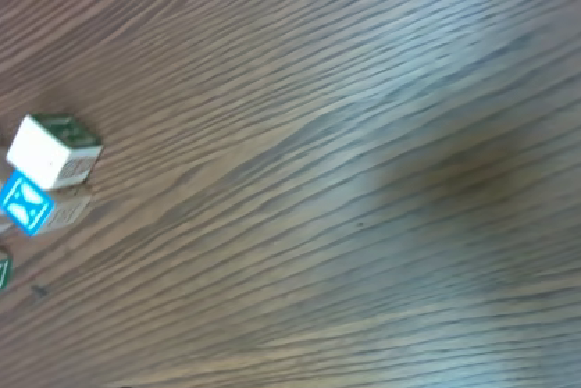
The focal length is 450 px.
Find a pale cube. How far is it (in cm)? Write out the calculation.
Location: (54, 150)
Opposite edges: (31, 178), (76, 121)
Size in pixels = sqrt((76 - 31)^2 + (178 - 121)^2) = 73 px
Actual size: about 4.1 cm
Distance from the camera = focal length * actual size / size in pixels = 450 * 4.1 / 73 = 25.3 cm
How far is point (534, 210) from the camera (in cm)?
23.5
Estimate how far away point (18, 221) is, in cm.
26.5
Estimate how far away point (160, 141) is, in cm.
26.5
